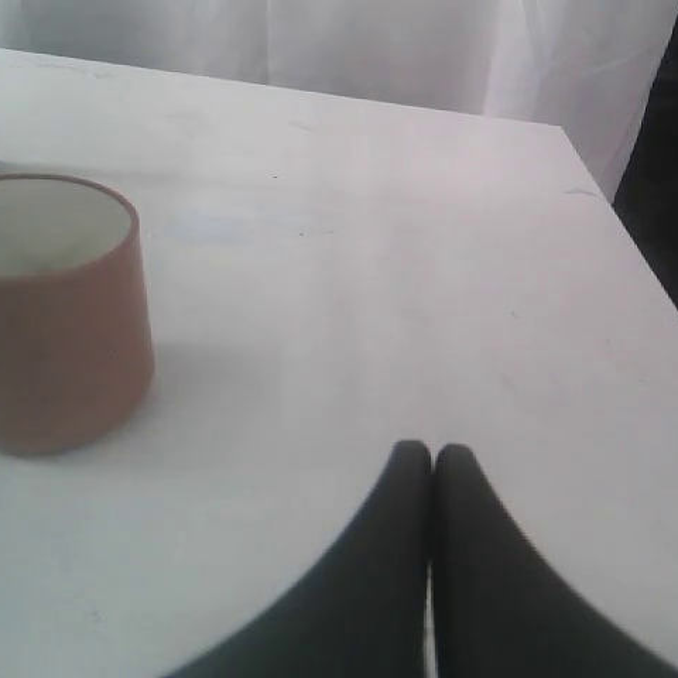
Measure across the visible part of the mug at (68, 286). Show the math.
True span ≈ 11.6 cm
Opposite edges: (68, 178), (68, 448)
Span in pixels = 448 - 178 = 270 px
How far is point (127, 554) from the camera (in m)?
0.262
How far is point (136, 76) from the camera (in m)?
0.646
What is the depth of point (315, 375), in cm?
35.9
